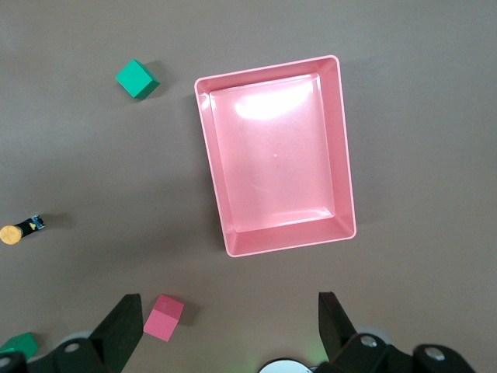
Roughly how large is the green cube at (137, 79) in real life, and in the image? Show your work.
Physical span ≈ 5.3 cm
Opposite edges: (127, 90), (148, 69)
Span in pixels = √((148 - 127)² + (90 - 69)²) = 30 px
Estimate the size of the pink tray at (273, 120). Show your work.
Physical span ≈ 32.1 cm
Opposite edges: (265, 67), (296, 246)
Span in pixels = √((296 - 265)² + (246 - 67)²) = 182 px
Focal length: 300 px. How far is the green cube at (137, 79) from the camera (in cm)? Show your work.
Distance from the camera = focal length × physical span / span in pixels = 300 × 5.3 / 30 = 53.0 cm
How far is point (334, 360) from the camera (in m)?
0.091
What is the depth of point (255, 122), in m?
0.599
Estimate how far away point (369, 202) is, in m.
0.633
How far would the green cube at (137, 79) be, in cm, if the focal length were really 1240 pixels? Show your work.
Distance from the camera = focal length × physical span / span in pixels = 1240 × 5.3 / 30 = 219.1 cm
